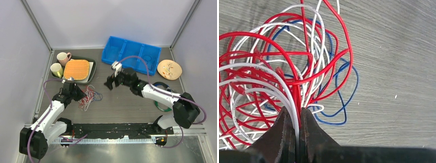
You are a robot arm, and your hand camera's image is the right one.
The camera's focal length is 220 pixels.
Which is the more distant of the spot at pixel column 245, row 146 and the spot at pixel column 337, row 134?
(a) the spot at pixel column 337, row 134 (b) the spot at pixel column 245, row 146

(a) the spot at pixel column 337, row 134

From where this photo was taken, how far away is the spot at pixel column 369, row 21?
(a) 98mm (b) 162mm (c) 267mm

(c) 267mm

So how far away from us is the spot at pixel column 425, row 64 in this picture?
(a) 207mm (b) 376mm

(b) 376mm

